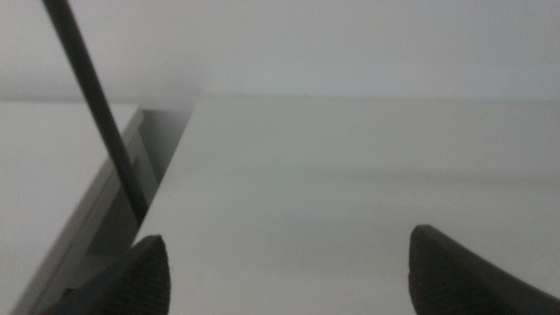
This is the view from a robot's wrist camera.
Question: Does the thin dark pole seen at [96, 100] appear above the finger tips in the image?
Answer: Yes.

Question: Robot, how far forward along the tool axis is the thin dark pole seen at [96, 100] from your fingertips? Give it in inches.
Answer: Approximately 10.6 inches.

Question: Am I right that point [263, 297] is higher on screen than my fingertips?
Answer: No.

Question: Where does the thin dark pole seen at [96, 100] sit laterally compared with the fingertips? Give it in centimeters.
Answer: 17.5 centimeters to the left.

